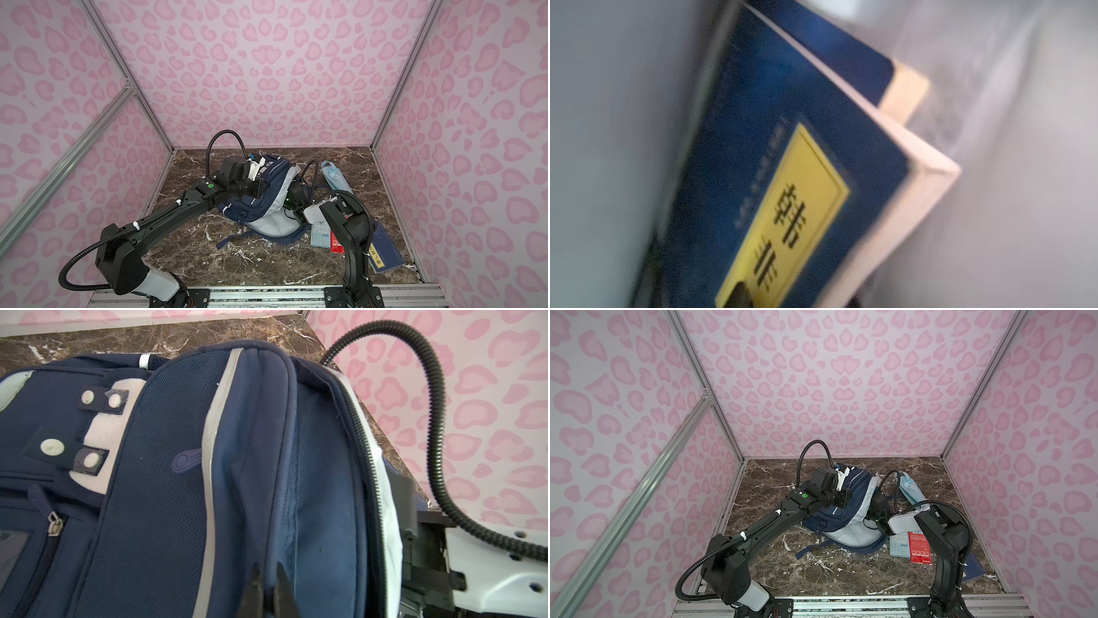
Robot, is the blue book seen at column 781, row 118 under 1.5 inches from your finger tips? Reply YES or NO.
NO
